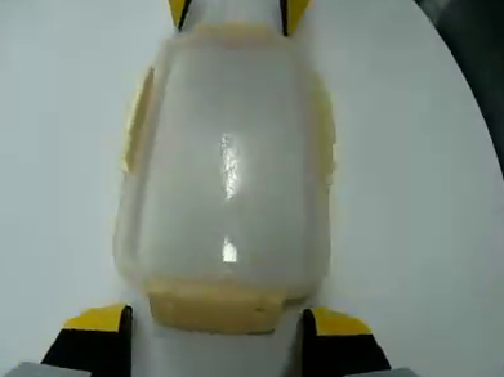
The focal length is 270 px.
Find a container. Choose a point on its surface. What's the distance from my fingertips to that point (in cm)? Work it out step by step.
Where the fingertips would meet: at (215, 288), depth ≈ 12.4 cm
Container: at (222, 225), depth ≈ 14.0 cm
Ahead = object depth - fingertip depth = 14.0 - 12.4 = 1.6 cm
Right of the fingertips ≈ 0.4 cm
Down from the fingertips ≈ -2.9 cm
Total distance = √(ahead² + right² + down²) = √(1.6² + 0.4² + (-2.9)²) = 3.3 cm
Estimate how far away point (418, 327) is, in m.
0.113
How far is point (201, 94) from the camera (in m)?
0.170
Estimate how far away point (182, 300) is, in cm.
11.1
